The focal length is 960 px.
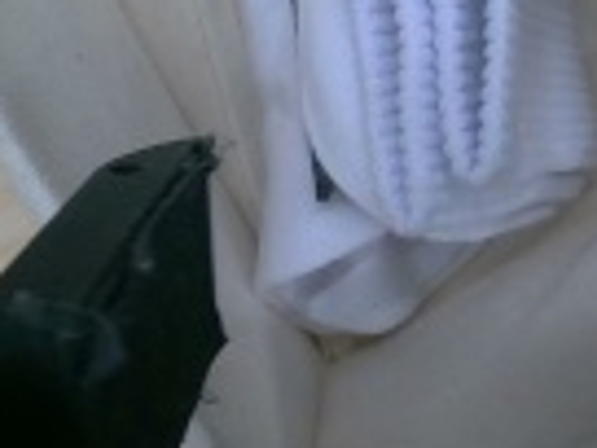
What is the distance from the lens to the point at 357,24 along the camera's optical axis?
158mm

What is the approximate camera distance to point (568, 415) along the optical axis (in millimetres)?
139

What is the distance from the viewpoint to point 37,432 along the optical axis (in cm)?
7.4

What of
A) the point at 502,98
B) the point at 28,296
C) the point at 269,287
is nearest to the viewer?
the point at 28,296

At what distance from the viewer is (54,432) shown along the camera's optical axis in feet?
0.242

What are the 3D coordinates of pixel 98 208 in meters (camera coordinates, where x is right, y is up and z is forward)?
(-0.017, 0.002, 0.088)

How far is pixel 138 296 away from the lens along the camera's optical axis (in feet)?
0.261

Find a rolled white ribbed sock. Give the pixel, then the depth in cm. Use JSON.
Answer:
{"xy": [423, 50], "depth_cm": 15.3}

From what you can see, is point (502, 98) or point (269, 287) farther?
point (269, 287)

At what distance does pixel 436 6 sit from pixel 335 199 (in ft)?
0.172

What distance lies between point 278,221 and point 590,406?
82 millimetres

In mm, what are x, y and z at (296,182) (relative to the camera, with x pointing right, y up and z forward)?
(0, 9, 195)

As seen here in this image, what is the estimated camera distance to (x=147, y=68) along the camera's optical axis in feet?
0.724

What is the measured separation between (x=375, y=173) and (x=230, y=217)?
0.070 metres

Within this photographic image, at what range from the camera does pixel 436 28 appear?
0.501 feet

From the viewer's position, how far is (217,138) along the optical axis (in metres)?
0.228

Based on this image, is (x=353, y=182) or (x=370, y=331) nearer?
(x=353, y=182)

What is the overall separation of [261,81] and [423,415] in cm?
7.4
